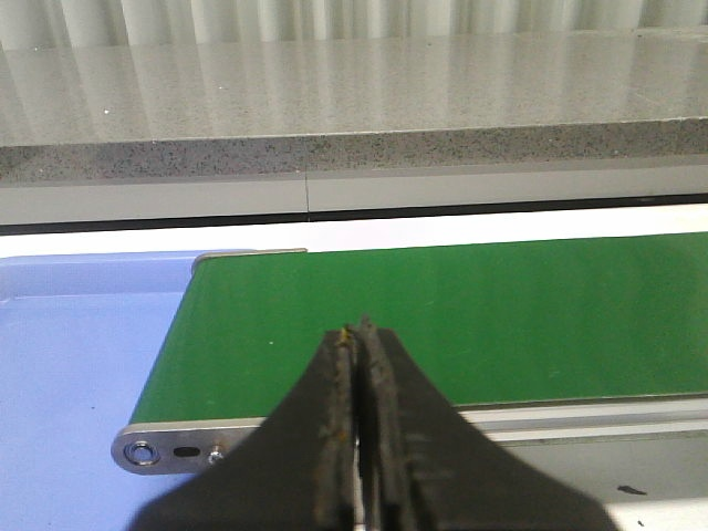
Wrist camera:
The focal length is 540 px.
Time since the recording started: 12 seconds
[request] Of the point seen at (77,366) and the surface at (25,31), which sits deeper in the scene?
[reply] surface at (25,31)
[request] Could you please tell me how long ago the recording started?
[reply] 12 seconds ago
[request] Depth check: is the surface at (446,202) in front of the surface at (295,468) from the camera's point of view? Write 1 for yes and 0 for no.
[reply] 0
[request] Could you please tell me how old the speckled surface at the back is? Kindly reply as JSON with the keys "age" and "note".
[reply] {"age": null, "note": "Sorry, the age can't be told from the photo."}
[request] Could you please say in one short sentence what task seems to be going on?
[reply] The task isn't clear, as nothing is visibly being held or moved.
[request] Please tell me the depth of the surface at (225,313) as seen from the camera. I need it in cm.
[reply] 31.8
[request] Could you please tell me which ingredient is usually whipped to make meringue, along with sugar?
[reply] Egg whites
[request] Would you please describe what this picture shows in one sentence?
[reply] The picture shows a flat green panel with a metal edge, a plain blue area on the left, and a dark, blurry shape close to the camera.
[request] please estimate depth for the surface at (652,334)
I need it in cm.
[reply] 28.7
